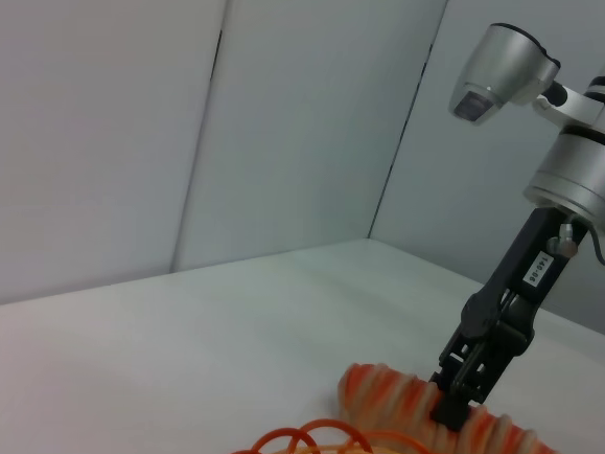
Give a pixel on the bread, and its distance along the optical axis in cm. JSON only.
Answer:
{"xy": [391, 393], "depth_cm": 38.1}

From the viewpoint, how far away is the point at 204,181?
0.569m

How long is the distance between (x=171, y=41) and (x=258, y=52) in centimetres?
10.4

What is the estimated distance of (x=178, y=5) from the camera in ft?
1.566

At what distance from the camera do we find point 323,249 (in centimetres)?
77.9

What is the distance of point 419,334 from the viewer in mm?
590

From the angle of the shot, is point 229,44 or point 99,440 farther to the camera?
point 229,44

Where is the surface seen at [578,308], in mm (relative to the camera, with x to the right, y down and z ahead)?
(335, 99, 777)

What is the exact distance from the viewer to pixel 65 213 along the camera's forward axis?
0.461 metres

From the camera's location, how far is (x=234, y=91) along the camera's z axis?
1.836 feet

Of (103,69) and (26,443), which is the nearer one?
(26,443)

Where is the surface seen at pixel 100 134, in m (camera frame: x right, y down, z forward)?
(-0.145, -0.066, 0.461)

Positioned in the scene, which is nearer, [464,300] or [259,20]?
[259,20]

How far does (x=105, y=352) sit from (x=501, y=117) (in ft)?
1.916

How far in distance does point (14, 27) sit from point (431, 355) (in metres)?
0.399

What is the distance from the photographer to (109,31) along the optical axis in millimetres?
437

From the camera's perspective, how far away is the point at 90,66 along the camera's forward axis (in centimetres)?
43.4

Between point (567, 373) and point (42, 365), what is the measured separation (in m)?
0.460
